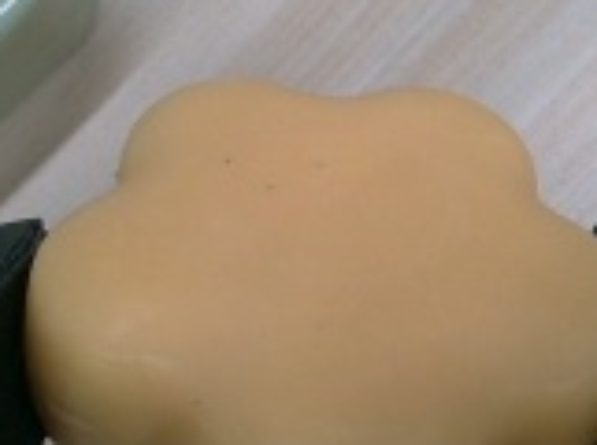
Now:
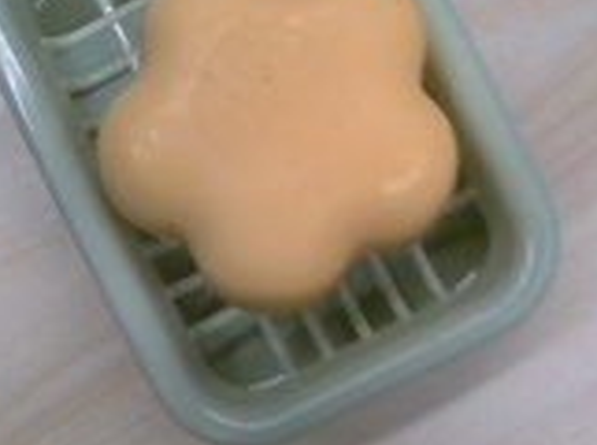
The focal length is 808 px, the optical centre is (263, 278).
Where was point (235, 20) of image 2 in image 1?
out of view
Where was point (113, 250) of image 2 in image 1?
out of view
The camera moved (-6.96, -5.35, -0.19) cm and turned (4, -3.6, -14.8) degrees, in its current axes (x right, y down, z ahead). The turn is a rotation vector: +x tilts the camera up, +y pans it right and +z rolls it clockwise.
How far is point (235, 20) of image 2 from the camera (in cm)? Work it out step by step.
Match in image 1: out of view, so can't triangulate
Depth ≈ 14.4 cm
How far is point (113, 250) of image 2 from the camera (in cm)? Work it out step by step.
Match in image 1: out of view, so can't triangulate
Depth ≈ 15.7 cm
